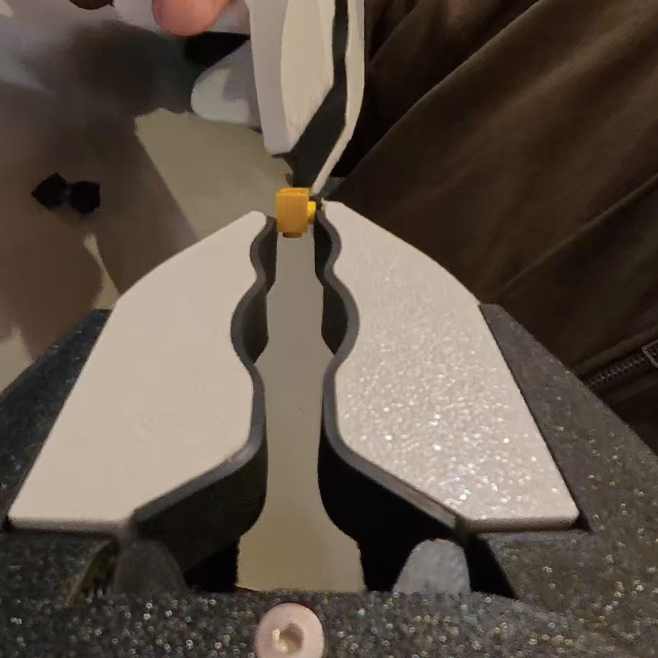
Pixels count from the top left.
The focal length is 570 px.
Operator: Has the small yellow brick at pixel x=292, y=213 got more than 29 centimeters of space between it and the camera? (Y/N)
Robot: N
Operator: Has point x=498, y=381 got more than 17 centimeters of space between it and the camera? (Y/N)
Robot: N
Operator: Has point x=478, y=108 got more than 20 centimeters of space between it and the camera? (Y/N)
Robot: Y
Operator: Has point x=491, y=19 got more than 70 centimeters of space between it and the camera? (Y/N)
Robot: N
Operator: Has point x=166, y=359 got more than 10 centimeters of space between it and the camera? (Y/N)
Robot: N
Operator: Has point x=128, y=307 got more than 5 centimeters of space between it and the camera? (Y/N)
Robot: Y
